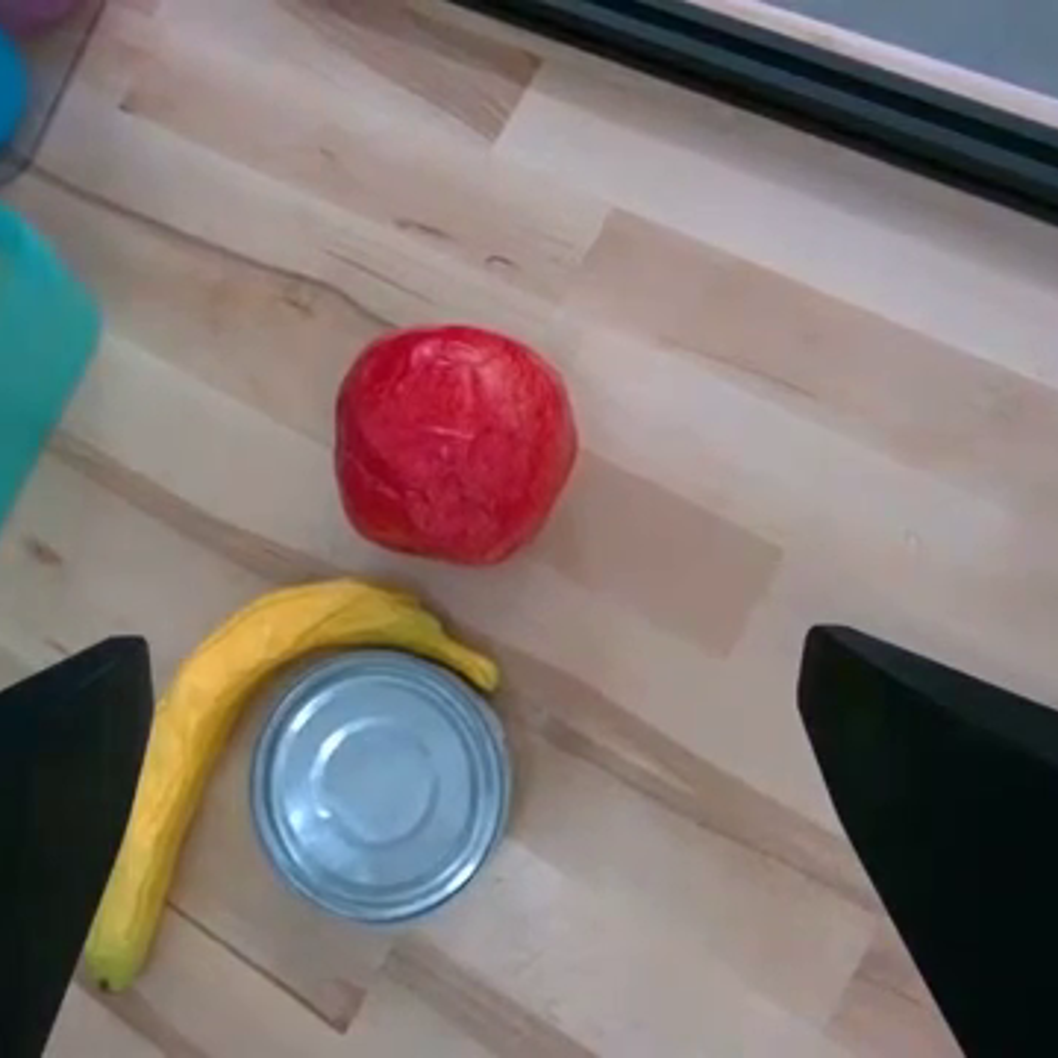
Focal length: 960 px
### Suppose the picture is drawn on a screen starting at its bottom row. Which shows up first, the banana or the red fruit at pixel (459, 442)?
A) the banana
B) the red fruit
A

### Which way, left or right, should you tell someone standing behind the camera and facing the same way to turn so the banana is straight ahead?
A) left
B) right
A

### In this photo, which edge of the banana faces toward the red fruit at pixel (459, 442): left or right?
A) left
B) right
B

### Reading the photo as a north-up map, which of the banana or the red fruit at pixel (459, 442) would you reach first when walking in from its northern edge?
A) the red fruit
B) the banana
A

